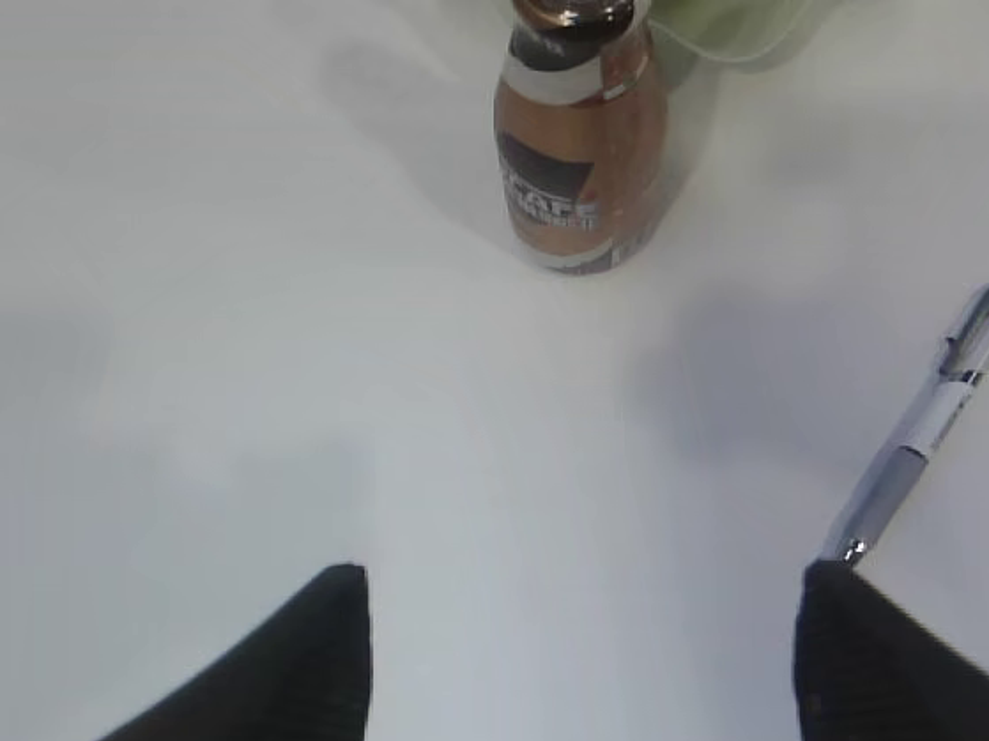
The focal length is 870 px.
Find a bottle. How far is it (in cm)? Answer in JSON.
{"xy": [579, 96], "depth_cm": 24.5}
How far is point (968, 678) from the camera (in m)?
0.088
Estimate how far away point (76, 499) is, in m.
0.332
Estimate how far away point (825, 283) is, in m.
0.347
